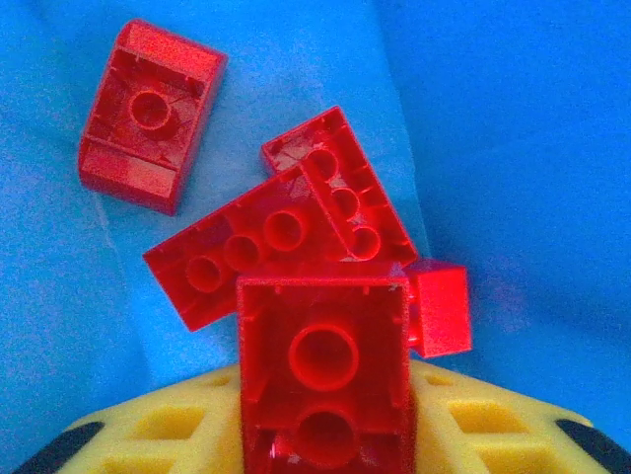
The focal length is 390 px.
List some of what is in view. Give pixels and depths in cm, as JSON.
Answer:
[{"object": "red brick", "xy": [323, 346], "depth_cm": 7.8}]

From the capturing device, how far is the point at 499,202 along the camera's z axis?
0.121 meters

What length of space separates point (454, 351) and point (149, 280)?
0.118m

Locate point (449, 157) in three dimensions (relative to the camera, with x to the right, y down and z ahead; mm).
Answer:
(47, -29, 141)

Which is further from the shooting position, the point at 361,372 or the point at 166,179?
the point at 166,179

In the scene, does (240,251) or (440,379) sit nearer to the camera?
(440,379)

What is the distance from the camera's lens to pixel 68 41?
140 mm

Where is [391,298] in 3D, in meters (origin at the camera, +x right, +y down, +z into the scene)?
(0.013, 0.011, 0.072)

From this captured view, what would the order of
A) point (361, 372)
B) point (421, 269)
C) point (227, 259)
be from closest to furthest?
1. point (361, 372)
2. point (227, 259)
3. point (421, 269)

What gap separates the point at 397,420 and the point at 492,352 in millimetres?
86

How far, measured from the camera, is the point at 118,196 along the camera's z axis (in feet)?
0.450

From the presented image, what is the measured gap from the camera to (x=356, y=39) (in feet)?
0.527

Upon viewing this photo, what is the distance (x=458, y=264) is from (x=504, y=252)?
1.02 inches

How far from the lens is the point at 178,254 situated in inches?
5.12

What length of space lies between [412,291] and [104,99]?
123 mm

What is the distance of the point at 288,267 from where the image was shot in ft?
0.261

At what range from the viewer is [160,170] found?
0.429ft

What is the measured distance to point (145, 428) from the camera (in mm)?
67
